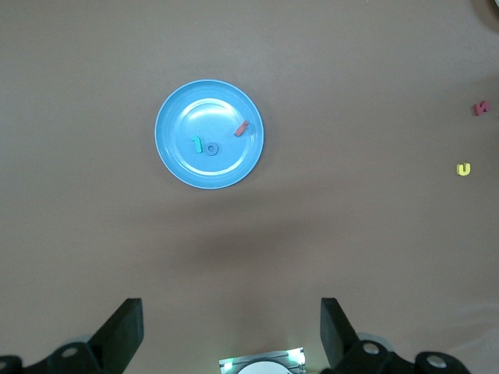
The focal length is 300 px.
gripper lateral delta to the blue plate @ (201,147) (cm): 8.5 left
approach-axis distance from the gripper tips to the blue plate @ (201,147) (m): 0.415
